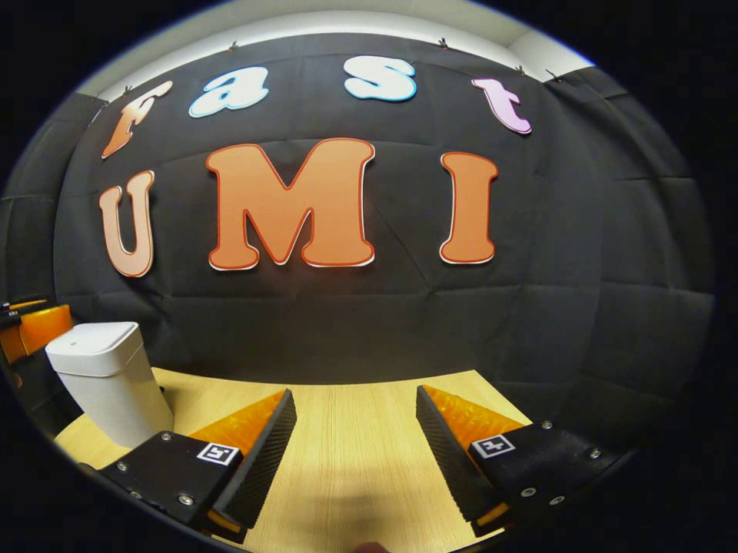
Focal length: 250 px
Give me the range from the camera to the point at (x=266, y=293).
A) 20.9 inches B) 9.6 inches
Answer:
A
Say how far the point at (x=381, y=239) is from the point at (x=380, y=464).
A) 43.9 inches B) 21.6 inches
Answer:
B
Okay, the point at (x=423, y=189) versus the point at (x=380, y=464): which one's closer to the camera?
A) the point at (x=380, y=464) B) the point at (x=423, y=189)
Answer:
A
Camera distance of the point at (x=381, y=239)?
A) 46.0 inches B) 9.7 inches C) 4.5 inches D) 21.2 inches
Answer:
D
From the camera's point of view, is the point at (x=485, y=219) more than 40 inches away?
A) Yes B) No
Answer:
B
What's the depth of the point at (x=393, y=115) in this frame?
A) 5.5 inches B) 10.1 inches C) 3.0 inches D) 18.6 inches
Answer:
D
